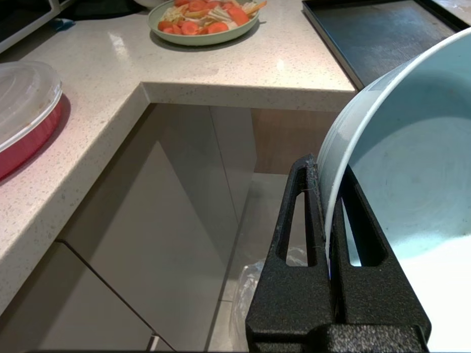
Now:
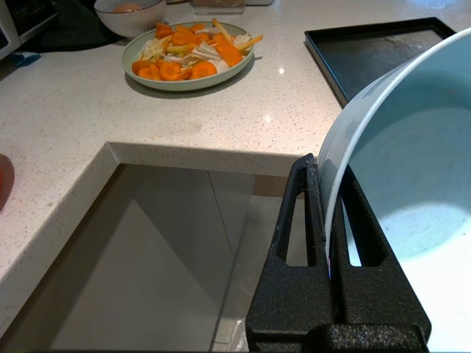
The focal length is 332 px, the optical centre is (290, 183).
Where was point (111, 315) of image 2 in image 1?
[141, 235]
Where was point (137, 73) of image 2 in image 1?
[161, 30]
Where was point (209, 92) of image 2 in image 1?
[222, 47]
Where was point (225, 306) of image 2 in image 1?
[230, 269]
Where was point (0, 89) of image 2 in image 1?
[45, 47]
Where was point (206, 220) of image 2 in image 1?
[215, 179]
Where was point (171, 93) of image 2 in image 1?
[191, 47]
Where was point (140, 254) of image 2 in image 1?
[163, 191]
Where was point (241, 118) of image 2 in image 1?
[250, 64]
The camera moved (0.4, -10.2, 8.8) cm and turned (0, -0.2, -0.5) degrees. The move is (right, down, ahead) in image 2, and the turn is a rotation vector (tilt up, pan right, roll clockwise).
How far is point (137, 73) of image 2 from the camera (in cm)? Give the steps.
Same point in image 1: (161, 30)
Lens distortion: small
Corrected for the turn = (161, 30) rotated by (0, 0.2, 0.5) degrees = (164, 29)
Disparity in y = 29 - 73 = -44 px
Pixels from centre = 29 - 183 = -154 px
Depth = (focal length * move down - pixels from centre * move ahead) / disparity = (332 * (-10.2) - (-154) * 8.8) / (-44) = (-3386.4 - (-1355.2)) / (-44) = -2031.2 / (-44) = 46.2 cm
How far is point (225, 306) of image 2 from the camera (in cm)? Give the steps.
Same point in image 1: (230, 269)
Lens distortion: small
Corrected for the turn = (230, 269) rotated by (0, 0.2, 0.5) degrees = (230, 268)
Disparity in y = 268 - 306 = -38 px
Pixels from centre = 268 - 183 = 85 px
Depth = (focal length * move down - pixels from centre * move ahead) / disparity = (332 * (-10.2) - 85 * 8.8) / (-38) = (-3386.4 - 748) / (-38) = -4134.4 / (-38) = 108.8 cm
